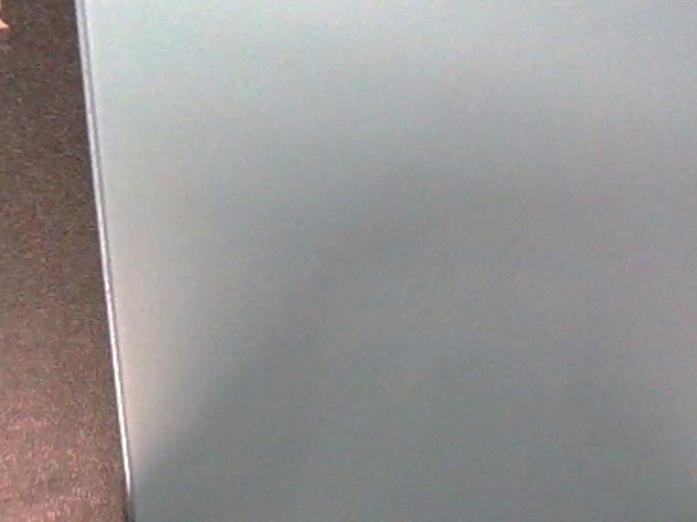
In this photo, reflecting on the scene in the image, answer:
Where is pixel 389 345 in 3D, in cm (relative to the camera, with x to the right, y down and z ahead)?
(0.4, 0.9, 8.0)

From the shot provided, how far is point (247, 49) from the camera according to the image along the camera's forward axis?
7.7cm

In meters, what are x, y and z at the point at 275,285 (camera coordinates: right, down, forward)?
(-0.008, 0.003, 0.080)

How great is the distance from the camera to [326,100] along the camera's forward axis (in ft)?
0.252

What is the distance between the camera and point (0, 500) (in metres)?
0.098

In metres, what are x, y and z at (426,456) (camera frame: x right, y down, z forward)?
(0.009, 0.022, 0.081)

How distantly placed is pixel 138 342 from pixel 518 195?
4.4 centimetres

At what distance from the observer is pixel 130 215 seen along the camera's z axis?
0.081 m

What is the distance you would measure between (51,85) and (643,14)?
0.067 metres

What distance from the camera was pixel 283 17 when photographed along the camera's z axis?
76 millimetres

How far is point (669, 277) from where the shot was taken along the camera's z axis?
3.04 inches

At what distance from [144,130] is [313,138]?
1.8 centimetres

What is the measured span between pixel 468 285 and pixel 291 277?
1.9cm

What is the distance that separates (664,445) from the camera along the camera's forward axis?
7.9 cm

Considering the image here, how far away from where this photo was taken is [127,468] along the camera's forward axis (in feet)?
0.279

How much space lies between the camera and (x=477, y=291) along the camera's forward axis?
7.8 cm

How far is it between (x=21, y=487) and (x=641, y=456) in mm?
78
